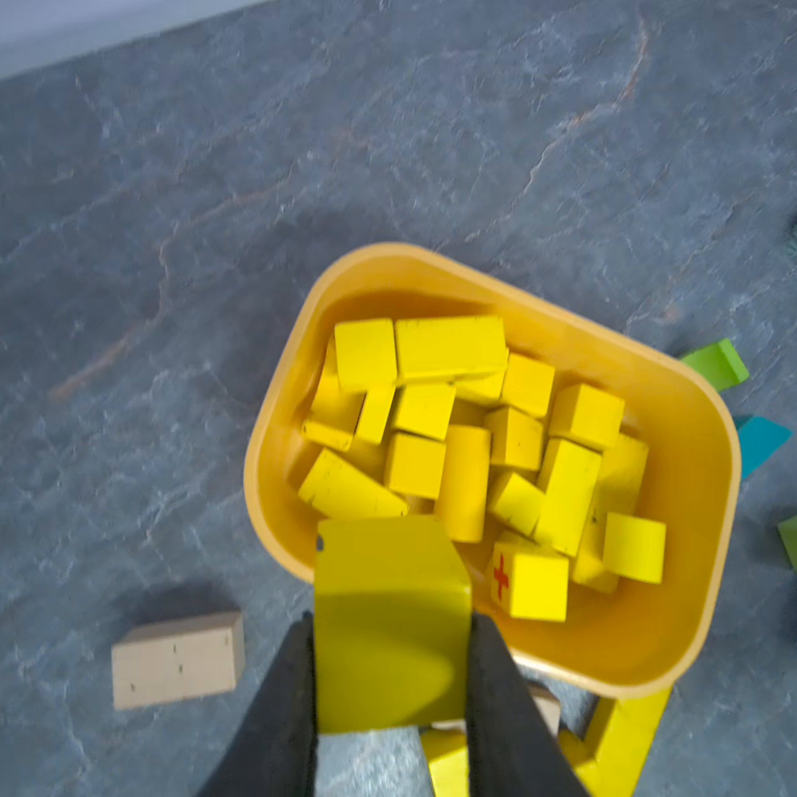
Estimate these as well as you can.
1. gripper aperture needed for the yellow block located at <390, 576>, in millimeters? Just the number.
29
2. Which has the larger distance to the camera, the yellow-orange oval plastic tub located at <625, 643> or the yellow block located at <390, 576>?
yellow-orange oval plastic tub
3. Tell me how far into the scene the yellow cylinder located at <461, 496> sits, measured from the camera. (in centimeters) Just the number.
25.4
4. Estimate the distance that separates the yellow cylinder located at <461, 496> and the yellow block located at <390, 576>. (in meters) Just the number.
0.178
